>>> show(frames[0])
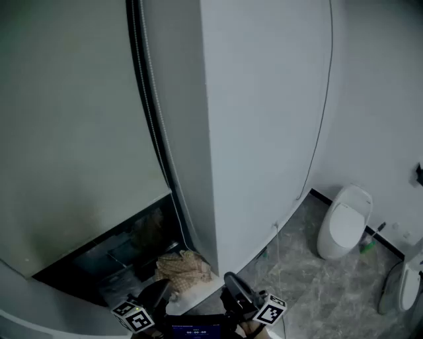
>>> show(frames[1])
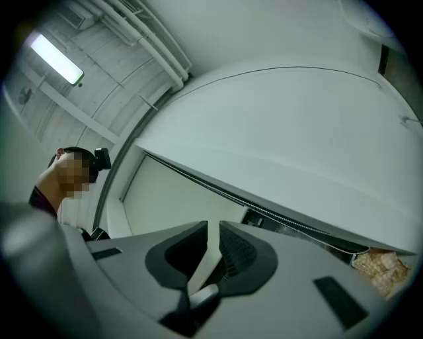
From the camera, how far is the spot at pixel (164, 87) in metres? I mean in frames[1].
1.178 m
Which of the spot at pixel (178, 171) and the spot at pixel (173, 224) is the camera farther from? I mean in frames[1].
the spot at pixel (178, 171)
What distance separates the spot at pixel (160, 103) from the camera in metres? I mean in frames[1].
1.342 m
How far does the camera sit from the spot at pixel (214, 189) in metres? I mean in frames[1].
0.539 m
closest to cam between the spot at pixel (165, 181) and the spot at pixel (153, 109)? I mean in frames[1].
the spot at pixel (165, 181)
